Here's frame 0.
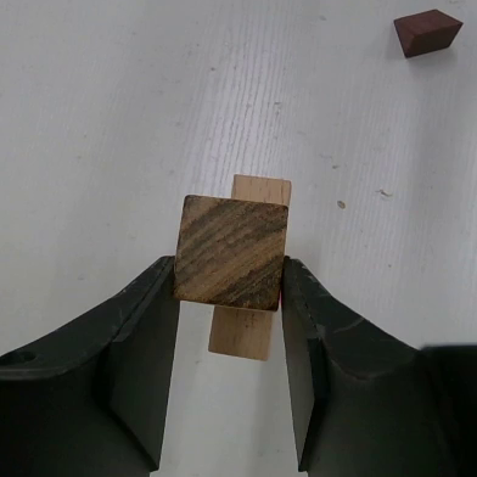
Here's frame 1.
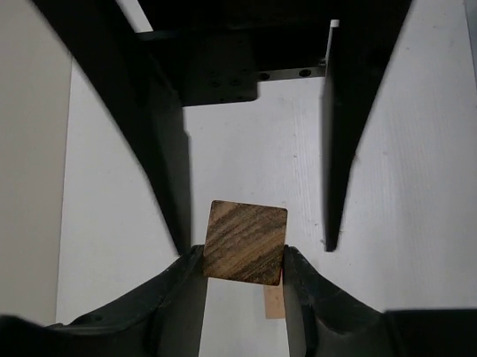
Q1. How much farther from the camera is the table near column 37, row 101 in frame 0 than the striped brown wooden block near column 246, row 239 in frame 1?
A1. 7.9 inches.

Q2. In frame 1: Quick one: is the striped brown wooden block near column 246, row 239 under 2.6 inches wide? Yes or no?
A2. Yes.

